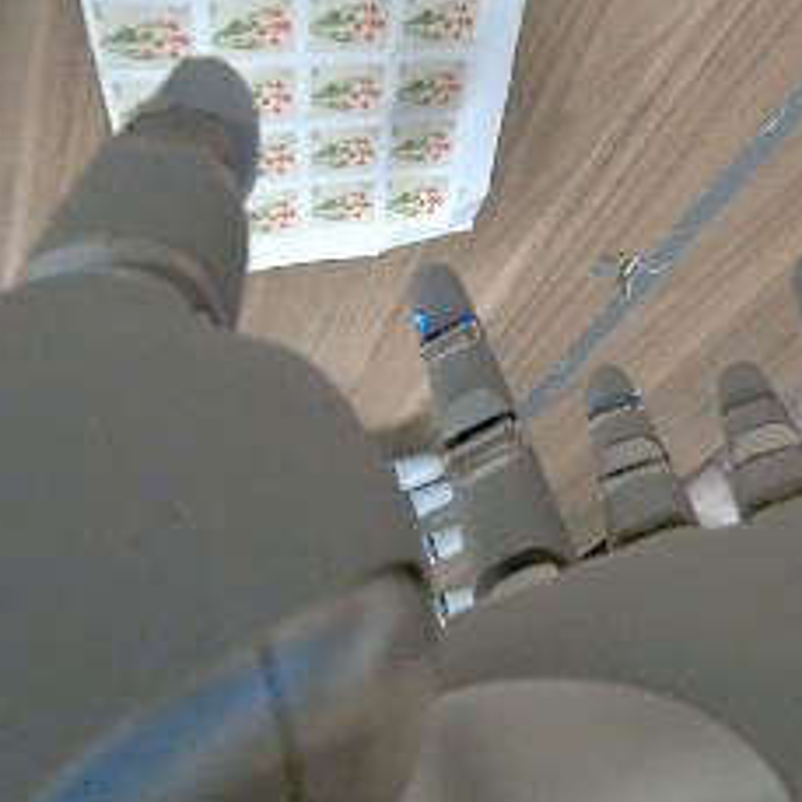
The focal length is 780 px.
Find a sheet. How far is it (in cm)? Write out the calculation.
Pixel: (309, 22)
Endpoints: (91, 39), (511, 54)
Size in the image = √((511 - 91)² + (54 - 39)²) = 420 px
Physical size ≈ 10.7 cm
Distance from the camera = focal length × physical size / size in the image = 780 × 10.7 / 420 = 19.9 cm
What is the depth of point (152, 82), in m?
0.193
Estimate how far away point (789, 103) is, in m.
0.295
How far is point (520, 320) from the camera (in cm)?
35.5
